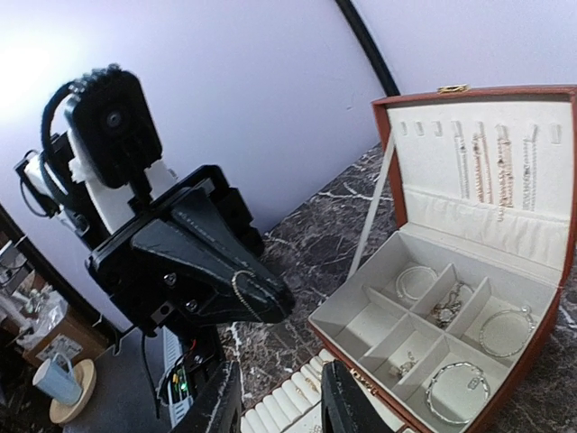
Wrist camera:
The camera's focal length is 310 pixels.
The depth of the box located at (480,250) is 284 millimetres.
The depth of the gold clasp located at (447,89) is 235 millimetres.
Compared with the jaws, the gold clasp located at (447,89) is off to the right.
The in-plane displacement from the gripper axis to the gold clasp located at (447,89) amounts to 150 millimetres to the right and 90 millimetres up.
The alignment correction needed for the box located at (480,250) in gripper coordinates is 213 millimetres to the right and 67 millimetres down.
